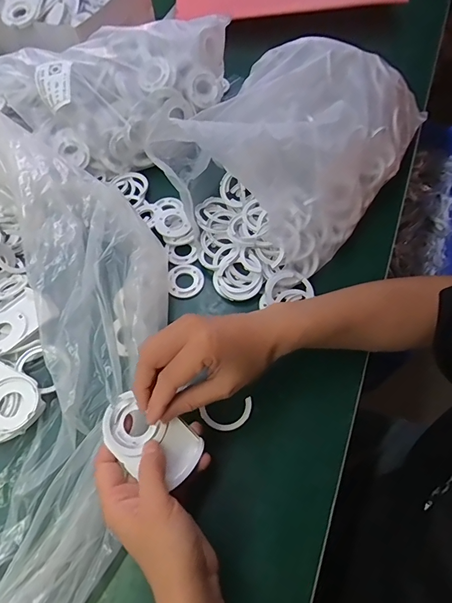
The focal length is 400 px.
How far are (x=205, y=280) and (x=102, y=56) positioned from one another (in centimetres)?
33.0

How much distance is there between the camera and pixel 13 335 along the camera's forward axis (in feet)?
1.368

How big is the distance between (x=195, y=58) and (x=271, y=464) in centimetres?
47.7

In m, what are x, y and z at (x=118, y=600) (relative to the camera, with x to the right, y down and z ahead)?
(-0.088, 0.243, 0.322)

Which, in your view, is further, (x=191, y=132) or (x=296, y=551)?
(x=191, y=132)

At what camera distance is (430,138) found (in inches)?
34.09

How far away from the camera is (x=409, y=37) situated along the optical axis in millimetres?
599

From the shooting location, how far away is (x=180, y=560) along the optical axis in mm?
266

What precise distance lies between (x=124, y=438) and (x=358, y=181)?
1.230ft

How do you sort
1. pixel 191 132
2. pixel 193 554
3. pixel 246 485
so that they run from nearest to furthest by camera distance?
pixel 193 554
pixel 246 485
pixel 191 132

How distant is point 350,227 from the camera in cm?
46.4

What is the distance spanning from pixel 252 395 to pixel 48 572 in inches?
8.61

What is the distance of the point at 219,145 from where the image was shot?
1.285 ft

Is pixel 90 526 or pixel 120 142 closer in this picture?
pixel 90 526

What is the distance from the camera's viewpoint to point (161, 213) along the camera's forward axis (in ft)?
1.648

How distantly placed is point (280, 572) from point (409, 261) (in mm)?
661

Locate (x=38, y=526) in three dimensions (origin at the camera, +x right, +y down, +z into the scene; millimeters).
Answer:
(-157, 188, 331)

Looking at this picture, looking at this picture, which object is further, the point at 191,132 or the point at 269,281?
the point at 269,281

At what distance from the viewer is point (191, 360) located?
0.970 feet

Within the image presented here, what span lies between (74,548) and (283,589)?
0.169m

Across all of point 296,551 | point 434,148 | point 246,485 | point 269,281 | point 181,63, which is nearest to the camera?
point 296,551

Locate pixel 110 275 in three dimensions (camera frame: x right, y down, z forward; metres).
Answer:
(-0.115, -0.026, 0.396)

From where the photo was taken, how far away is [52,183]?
0.440m
